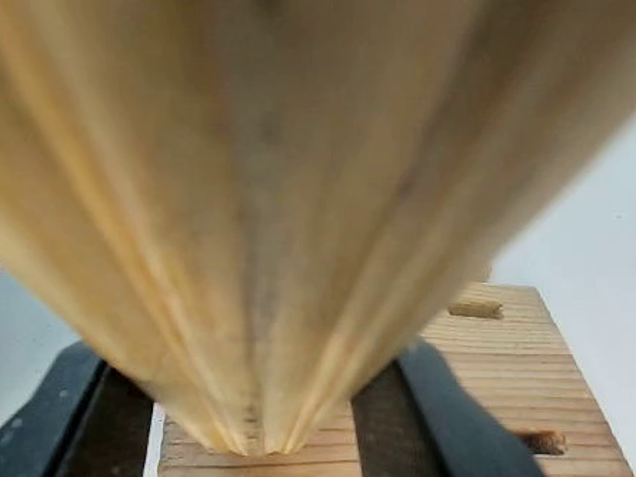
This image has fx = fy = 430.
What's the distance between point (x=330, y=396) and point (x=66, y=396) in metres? 0.043
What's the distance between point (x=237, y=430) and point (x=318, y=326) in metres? 0.039
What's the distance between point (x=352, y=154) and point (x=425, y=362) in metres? 0.042
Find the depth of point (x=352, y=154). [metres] 0.044
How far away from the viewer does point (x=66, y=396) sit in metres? 0.059
